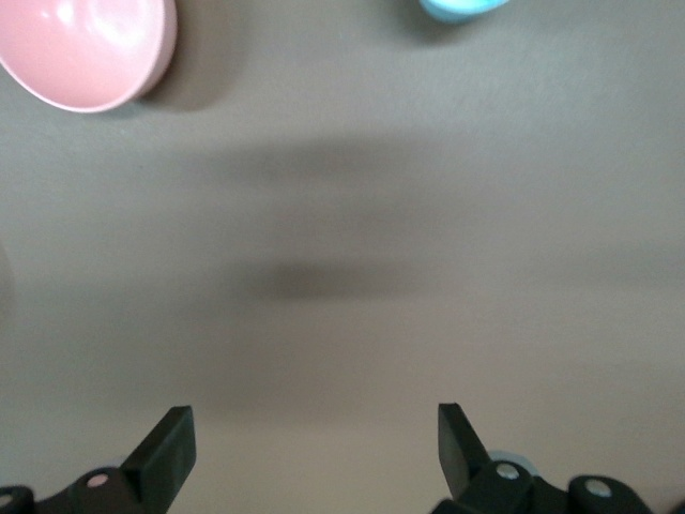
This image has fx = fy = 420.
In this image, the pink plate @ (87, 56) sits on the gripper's left.
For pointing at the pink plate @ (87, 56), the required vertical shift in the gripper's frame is up.
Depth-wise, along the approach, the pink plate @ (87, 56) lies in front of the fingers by 17.9 cm.
